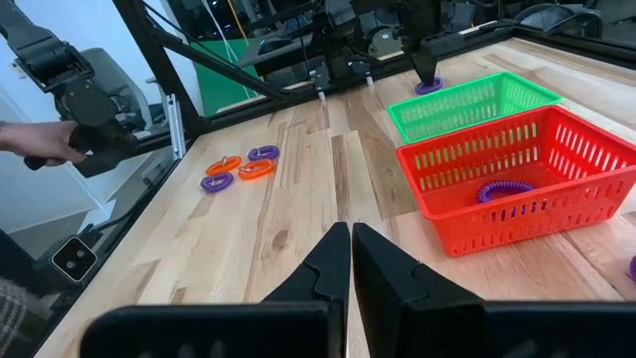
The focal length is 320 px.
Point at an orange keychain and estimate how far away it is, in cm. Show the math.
Position in the image: (229, 163)
Edges: (206, 173), (239, 157)
Size in the image = sqrt((239 - 206)^2 + (173 - 157)^2) = 37 px
True size ≈ 6.3 cm
Distance = focal length * true size / size in the image = 320 * 6.3 / 37 = 54.5 cm
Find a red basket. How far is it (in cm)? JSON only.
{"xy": [540, 147], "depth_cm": 31.7}
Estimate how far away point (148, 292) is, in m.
0.347
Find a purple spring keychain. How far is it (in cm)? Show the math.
Position in the image: (217, 182)
Edges: (201, 187), (232, 178)
Size in the image = sqrt((232 - 201)^2 + (187 - 178)^2) = 32 px
True size ≈ 5.3 cm
Distance = focal length * true size / size in the image = 320 * 5.3 / 32 = 53.0 cm
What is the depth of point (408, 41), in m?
0.531
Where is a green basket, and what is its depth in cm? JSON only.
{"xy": [471, 103], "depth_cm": 39.8}
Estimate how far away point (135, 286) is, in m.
0.362
